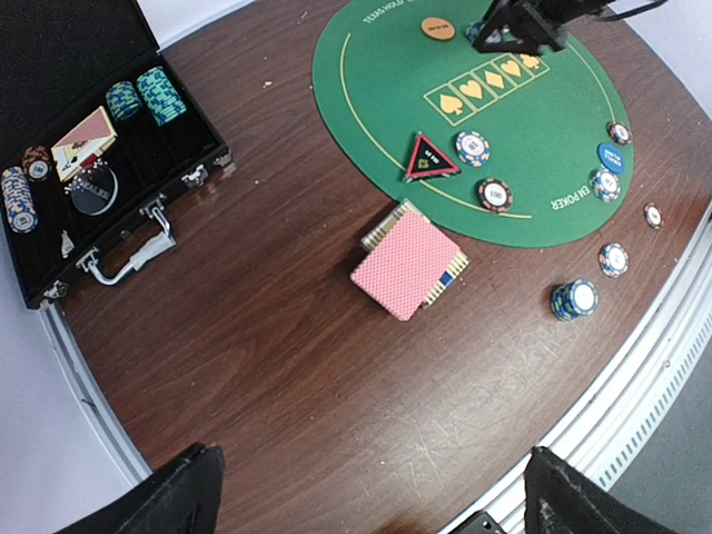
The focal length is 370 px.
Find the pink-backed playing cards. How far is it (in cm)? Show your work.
Position in the image: (406, 265)
Edges: (371, 298), (437, 228)
Apparent size = sqrt((437 - 371)**2 + (298 - 228)**2) = 96 px
Real size ~ 9.2 cm
Distance from the camera = focal length * real size / apparent size = 370 * 9.2 / 96 = 35.5 cm
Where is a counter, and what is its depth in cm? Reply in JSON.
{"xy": [278, 367], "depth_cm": 34.8}
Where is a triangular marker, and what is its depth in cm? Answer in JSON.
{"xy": [431, 158], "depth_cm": 39.4}
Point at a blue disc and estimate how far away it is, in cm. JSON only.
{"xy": [610, 156], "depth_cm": 43.2}
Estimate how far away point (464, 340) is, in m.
0.37
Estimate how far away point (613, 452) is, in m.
0.35
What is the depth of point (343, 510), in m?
0.32
